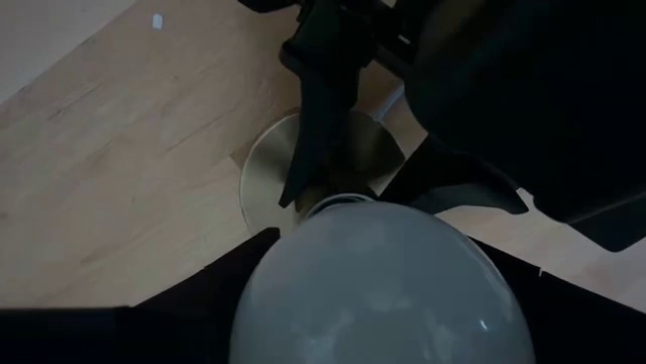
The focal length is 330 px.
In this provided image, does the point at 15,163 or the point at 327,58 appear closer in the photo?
the point at 327,58

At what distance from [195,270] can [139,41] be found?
0.390ft

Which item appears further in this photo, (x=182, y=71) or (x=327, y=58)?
(x=182, y=71)

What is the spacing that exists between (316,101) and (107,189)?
12.2cm

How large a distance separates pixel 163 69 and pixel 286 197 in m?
0.084

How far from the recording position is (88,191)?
0.531 ft

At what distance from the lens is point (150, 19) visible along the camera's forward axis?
14.8 cm

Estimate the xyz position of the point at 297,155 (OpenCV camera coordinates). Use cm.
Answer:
(-1.1, -1.1, 13.4)

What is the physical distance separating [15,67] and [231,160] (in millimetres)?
99

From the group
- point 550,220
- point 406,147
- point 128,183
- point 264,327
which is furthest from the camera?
point 550,220

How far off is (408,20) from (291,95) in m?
0.081

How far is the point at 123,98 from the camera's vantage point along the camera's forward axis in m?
0.154

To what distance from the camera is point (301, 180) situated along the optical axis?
0.144 meters

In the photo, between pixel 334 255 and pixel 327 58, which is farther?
pixel 327 58

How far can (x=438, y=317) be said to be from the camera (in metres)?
0.056

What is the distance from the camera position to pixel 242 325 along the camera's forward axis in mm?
64

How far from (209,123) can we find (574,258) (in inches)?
10.59

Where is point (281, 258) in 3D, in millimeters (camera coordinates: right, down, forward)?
(-9, 15, 67)

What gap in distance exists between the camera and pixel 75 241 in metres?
0.168

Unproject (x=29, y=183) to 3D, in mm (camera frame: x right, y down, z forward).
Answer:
(-142, 0, 156)

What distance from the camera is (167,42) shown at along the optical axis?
151mm

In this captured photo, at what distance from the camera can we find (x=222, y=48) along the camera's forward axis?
0.509 ft

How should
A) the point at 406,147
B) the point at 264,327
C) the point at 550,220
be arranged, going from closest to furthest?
the point at 264,327, the point at 406,147, the point at 550,220
